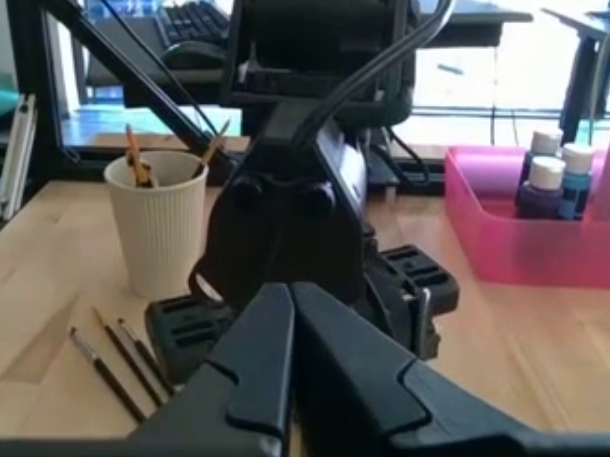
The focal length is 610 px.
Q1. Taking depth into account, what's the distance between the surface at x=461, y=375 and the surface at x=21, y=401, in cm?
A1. 30.4 cm

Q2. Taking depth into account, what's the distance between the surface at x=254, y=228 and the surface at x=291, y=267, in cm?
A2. 2.1 cm

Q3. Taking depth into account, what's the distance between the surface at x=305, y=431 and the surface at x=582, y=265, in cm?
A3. 50.8 cm

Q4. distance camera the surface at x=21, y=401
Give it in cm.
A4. 39.1 cm

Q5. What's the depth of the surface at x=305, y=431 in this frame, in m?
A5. 0.094 m

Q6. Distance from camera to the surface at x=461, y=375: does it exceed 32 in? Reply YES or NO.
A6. NO

